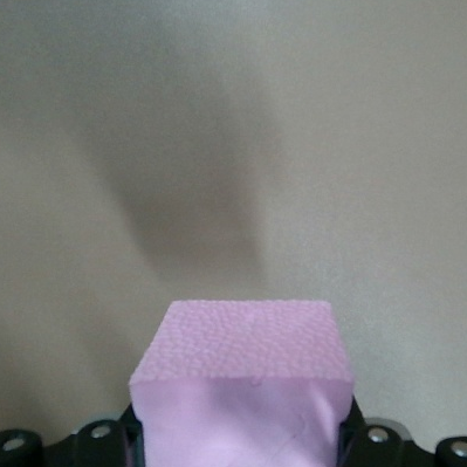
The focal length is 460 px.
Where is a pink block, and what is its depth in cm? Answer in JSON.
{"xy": [242, 383], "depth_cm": 11.9}
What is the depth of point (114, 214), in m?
0.26
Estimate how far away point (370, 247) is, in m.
0.28
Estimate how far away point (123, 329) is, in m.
0.28
